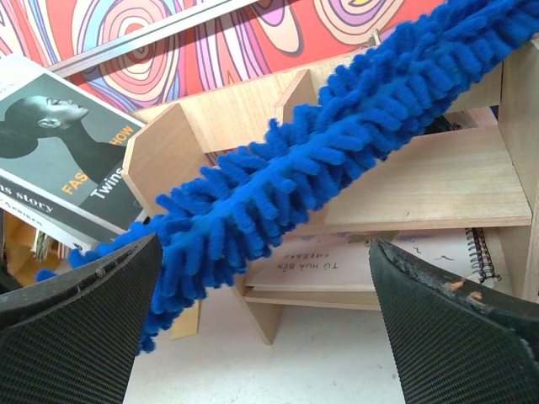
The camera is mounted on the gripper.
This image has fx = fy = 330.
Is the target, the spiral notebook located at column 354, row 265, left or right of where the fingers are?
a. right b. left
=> a
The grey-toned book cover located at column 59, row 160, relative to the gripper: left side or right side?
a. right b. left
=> b
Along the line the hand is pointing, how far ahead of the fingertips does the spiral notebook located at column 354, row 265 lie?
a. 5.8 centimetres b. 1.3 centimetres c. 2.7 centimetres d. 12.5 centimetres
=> d
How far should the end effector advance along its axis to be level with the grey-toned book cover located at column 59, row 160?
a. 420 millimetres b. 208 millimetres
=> b
